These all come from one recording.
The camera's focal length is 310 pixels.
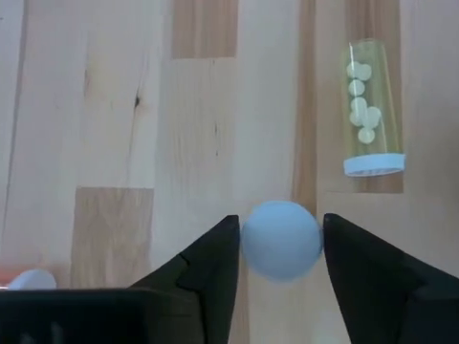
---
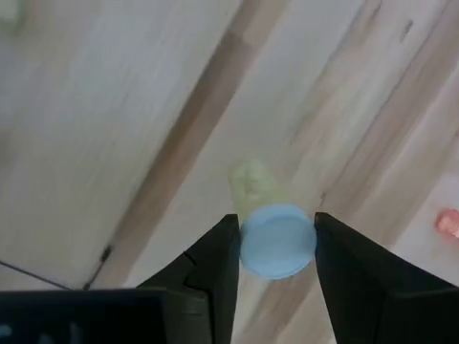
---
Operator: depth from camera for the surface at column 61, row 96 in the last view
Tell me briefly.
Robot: About 156 millimetres from the camera.
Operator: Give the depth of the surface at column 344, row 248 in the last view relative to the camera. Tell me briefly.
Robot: Close to 75 millimetres.
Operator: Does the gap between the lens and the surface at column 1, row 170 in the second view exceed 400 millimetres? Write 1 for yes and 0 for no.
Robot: 0
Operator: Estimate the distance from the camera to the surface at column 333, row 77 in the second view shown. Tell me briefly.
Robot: It's about 214 millimetres away.
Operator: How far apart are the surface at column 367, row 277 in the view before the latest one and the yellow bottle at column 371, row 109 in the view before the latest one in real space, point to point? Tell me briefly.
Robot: Straight line: 101 millimetres.
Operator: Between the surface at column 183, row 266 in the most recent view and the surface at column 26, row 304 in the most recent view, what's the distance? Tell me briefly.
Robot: 35 millimetres
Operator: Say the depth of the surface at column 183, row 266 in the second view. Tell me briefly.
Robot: Approximately 68 millimetres.
